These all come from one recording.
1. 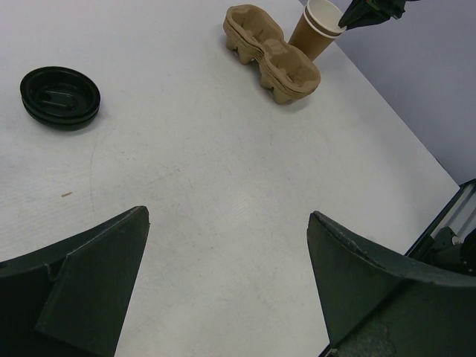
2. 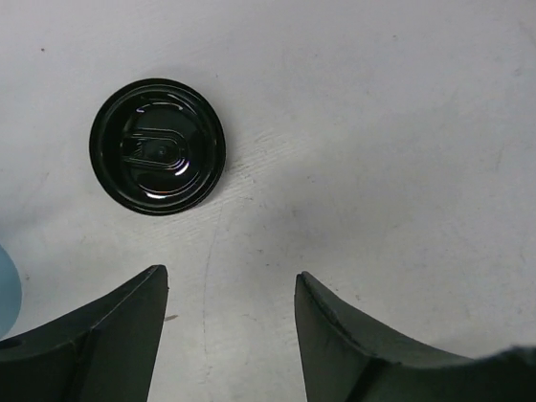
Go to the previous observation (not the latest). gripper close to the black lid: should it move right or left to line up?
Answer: left
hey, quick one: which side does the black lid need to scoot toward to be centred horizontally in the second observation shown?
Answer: right
